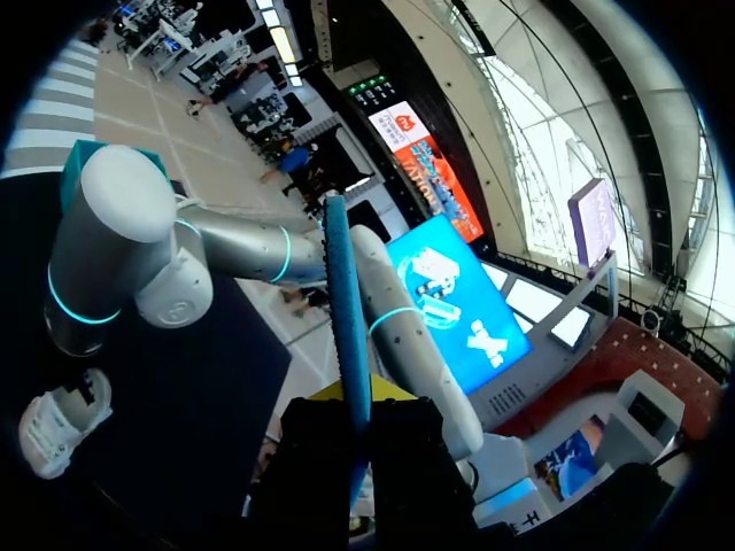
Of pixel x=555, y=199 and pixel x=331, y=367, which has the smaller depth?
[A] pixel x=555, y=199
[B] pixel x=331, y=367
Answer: [B]
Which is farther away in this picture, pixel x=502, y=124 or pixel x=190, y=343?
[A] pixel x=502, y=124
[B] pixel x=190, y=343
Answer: [A]
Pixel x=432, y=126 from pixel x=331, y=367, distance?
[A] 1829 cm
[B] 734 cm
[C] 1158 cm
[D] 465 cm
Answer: [B]
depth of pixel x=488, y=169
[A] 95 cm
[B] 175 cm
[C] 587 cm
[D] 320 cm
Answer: [C]
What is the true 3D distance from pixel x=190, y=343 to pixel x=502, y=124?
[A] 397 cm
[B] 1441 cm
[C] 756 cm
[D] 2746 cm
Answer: [C]
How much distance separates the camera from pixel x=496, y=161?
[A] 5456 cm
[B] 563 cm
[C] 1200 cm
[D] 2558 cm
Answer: [B]
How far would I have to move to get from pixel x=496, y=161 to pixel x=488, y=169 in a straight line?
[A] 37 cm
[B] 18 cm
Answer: [A]
